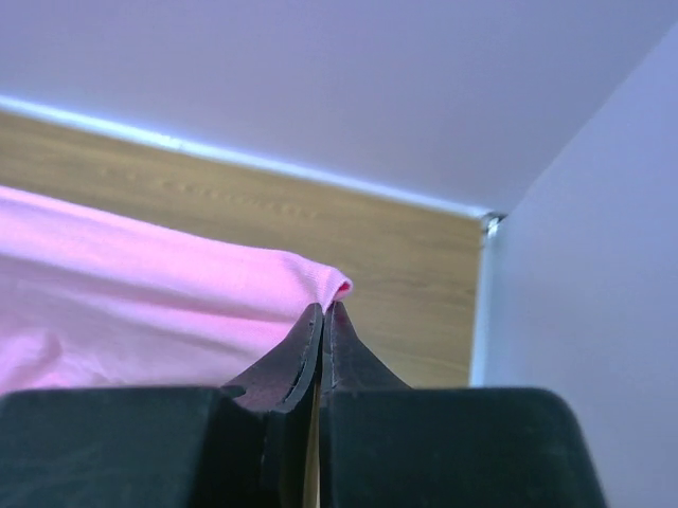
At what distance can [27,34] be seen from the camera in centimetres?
54.4

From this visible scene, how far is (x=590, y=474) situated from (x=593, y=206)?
1.542 ft

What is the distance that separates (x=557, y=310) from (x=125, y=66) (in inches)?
24.43

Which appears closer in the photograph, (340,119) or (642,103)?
(642,103)

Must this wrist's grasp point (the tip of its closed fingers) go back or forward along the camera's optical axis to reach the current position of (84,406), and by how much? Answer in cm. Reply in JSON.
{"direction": "back", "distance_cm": 11.6}

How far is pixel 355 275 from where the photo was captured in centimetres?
60.0

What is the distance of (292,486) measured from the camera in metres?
0.063

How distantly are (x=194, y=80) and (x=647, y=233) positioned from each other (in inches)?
21.16

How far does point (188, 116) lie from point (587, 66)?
0.517 meters

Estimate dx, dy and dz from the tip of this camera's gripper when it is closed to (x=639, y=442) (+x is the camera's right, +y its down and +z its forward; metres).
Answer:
(0.224, 0.118, 0.155)

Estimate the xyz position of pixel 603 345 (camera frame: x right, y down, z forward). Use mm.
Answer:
(232, 78, 367)

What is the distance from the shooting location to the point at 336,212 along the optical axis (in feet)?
2.104

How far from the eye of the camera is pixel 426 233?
64.0 centimetres

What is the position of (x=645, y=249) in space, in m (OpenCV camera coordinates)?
(0.251, -0.006, 0.341)

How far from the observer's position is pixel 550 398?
34mm

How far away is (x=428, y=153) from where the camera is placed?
57.6cm

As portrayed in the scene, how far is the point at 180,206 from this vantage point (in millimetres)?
621

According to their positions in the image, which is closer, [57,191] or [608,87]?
[608,87]

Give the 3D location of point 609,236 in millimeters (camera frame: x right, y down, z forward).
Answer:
(254, -19, 392)

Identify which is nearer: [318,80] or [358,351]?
[358,351]

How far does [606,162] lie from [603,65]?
0.094m

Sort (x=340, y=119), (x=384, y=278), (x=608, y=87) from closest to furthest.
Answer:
(x=608, y=87) < (x=340, y=119) < (x=384, y=278)

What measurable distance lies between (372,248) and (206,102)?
31.3cm

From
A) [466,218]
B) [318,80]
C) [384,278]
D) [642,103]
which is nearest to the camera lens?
[642,103]

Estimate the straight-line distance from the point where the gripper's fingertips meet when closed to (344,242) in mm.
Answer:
473

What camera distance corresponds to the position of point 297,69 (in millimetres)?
495

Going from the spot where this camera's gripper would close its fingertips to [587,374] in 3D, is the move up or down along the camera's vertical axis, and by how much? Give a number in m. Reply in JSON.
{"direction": "down", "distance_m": 0.088}
